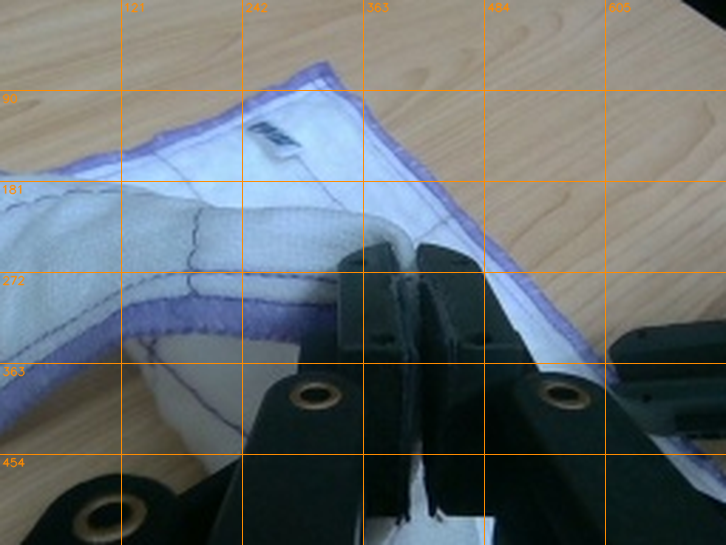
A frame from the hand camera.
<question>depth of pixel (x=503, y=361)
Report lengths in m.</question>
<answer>I'd say 0.08 m.</answer>
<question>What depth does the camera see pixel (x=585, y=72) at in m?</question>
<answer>Approximately 0.34 m.</answer>
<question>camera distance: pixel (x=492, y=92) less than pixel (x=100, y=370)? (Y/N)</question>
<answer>N</answer>
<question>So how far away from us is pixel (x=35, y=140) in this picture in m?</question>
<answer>0.23 m.</answer>
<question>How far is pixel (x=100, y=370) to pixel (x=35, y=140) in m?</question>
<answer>Just about 0.10 m.</answer>
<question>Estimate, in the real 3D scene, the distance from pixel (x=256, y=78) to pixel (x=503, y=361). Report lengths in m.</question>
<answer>They're about 0.23 m apart.</answer>
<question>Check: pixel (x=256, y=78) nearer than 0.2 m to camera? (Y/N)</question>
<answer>N</answer>
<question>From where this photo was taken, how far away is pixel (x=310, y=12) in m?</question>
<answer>Maybe 0.31 m.</answer>
